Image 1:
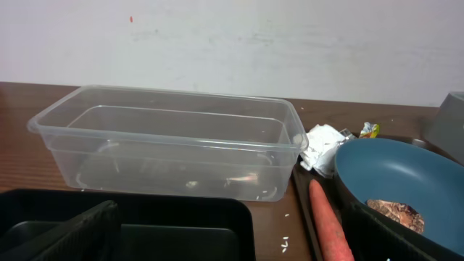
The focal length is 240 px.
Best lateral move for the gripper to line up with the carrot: right.
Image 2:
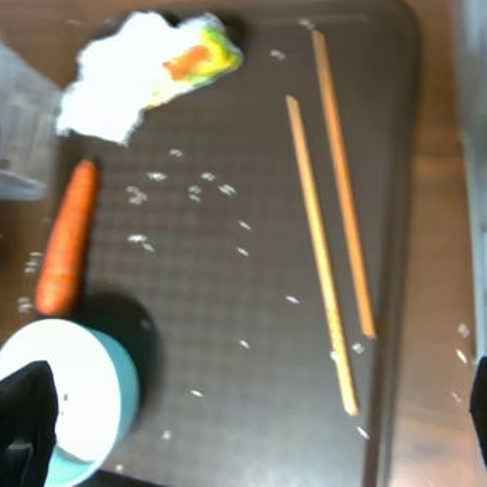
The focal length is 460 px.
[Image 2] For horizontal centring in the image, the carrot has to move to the right.
